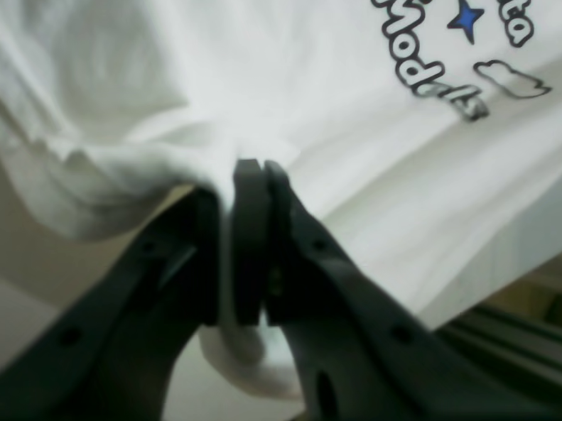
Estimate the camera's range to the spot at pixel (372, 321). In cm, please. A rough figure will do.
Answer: 7 cm
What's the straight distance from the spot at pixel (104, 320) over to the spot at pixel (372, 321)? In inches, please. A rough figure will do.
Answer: 2 in
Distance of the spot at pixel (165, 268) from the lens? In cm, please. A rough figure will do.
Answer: 8 cm
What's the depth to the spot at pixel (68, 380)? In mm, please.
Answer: 51 mm
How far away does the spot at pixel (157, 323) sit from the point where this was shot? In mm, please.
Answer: 77 mm
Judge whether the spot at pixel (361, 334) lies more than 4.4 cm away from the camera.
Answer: Yep
